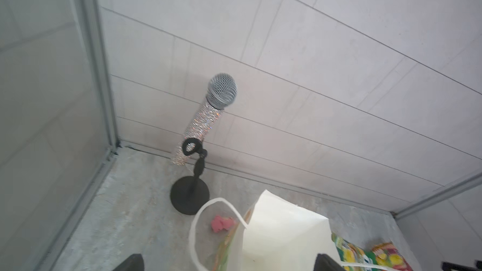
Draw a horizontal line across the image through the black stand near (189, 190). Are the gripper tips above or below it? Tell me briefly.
In the image, the gripper tips are below the black stand near (189, 190).
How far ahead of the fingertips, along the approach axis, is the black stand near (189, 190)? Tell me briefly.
I'd say 0.352 m.
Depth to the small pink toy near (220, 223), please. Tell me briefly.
It's 0.474 m away.
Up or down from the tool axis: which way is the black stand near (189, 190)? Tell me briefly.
Move down.
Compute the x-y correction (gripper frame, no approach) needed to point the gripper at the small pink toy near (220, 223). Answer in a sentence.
Move the gripper 0.027 m to the left and 0.274 m down.
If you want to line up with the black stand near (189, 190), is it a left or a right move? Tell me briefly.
Left for the black stand near (189, 190).
